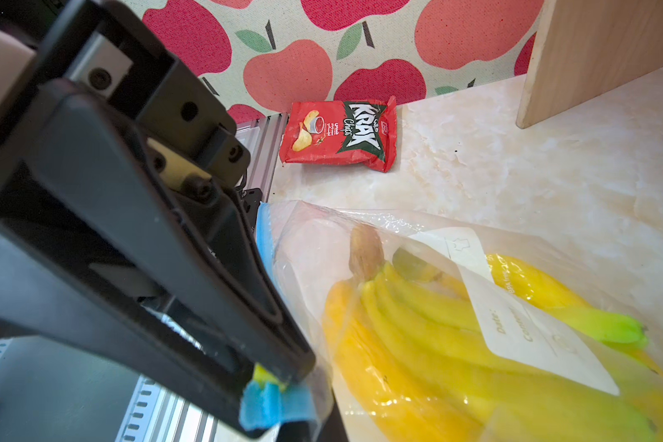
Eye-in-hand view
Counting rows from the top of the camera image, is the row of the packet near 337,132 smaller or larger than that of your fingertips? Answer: Smaller
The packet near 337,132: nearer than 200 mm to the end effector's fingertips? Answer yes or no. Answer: No
